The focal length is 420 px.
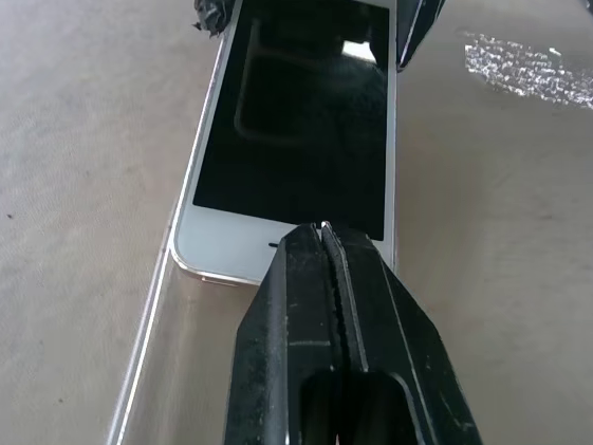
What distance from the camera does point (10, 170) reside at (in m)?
0.111

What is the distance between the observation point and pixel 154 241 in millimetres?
106

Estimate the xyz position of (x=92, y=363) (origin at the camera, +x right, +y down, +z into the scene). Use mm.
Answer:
(-45, 31, 90)

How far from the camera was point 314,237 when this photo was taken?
0.089 m

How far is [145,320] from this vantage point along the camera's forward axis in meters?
0.096

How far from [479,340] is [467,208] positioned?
1.58 inches

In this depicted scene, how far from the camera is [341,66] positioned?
12.8 cm

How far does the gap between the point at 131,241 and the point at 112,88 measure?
0.059 metres

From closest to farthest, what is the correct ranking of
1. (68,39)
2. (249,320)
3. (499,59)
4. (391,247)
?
(249,320)
(391,247)
(68,39)
(499,59)

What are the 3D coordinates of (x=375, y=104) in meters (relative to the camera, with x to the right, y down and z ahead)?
(0.024, -0.035, 0.124)

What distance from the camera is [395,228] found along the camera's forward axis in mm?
115

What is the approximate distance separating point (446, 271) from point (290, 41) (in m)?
0.082

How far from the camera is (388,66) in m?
0.131

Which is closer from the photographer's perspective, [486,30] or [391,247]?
[391,247]

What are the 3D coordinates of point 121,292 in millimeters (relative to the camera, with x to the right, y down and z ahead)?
(-42, 17, 98)

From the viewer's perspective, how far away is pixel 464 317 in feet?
0.339

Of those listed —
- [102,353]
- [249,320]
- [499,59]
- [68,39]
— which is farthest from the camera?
[499,59]

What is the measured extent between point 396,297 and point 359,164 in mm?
54

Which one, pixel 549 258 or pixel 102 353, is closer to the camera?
pixel 102 353

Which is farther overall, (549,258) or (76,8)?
(76,8)

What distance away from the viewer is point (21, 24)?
14.3 centimetres

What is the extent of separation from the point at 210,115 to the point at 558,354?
107 millimetres

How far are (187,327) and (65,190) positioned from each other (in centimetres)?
5.2
